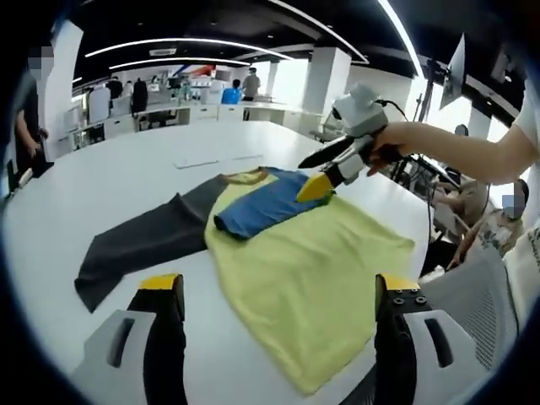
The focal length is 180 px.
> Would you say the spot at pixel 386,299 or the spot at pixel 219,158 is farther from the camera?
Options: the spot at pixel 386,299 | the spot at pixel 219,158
the spot at pixel 219,158
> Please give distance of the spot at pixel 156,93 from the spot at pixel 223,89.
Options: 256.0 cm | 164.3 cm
164.3 cm
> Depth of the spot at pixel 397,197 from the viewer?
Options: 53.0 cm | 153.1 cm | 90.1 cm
53.0 cm
